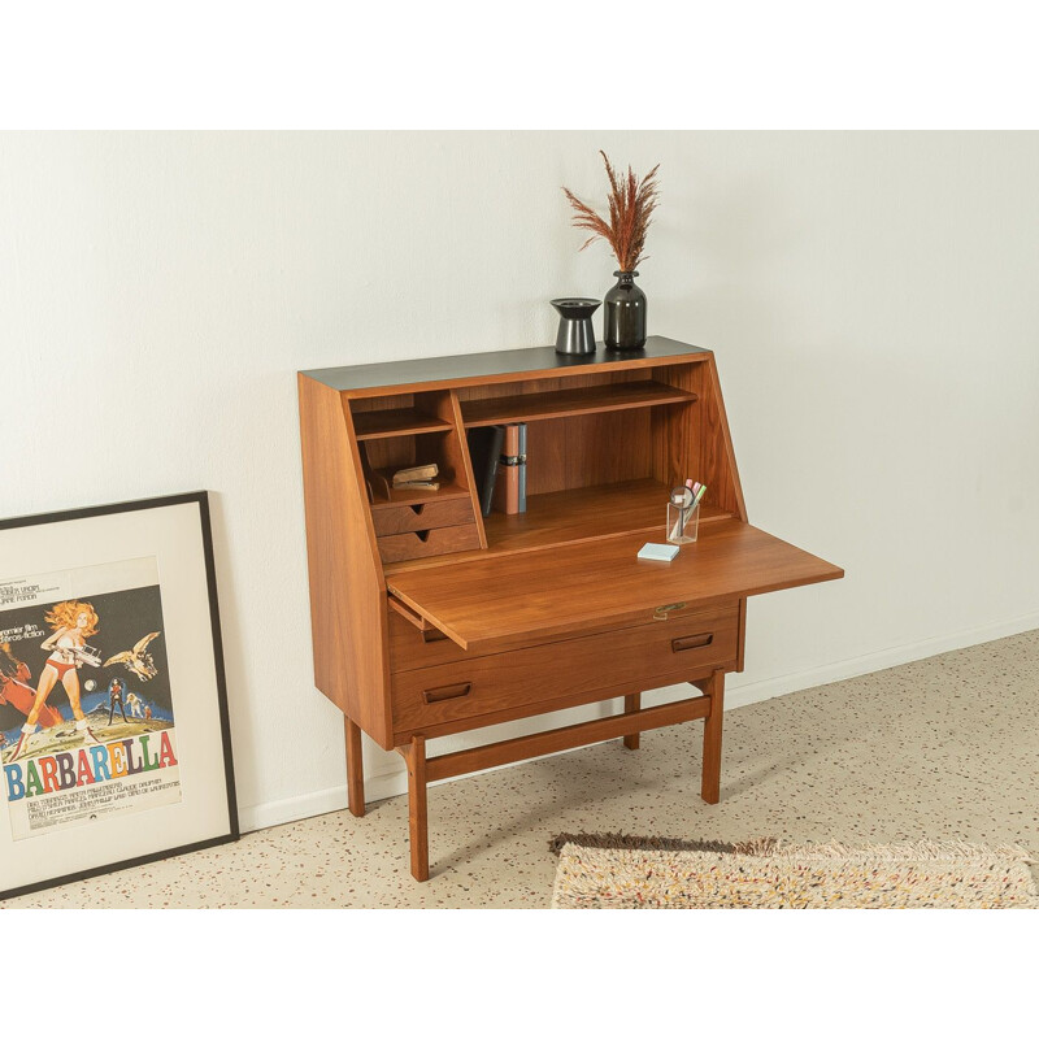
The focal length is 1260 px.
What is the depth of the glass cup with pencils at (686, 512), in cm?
315.0
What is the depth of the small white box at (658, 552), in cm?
303.1
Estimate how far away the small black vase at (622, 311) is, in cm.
327.9
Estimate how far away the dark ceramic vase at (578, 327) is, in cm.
321.5
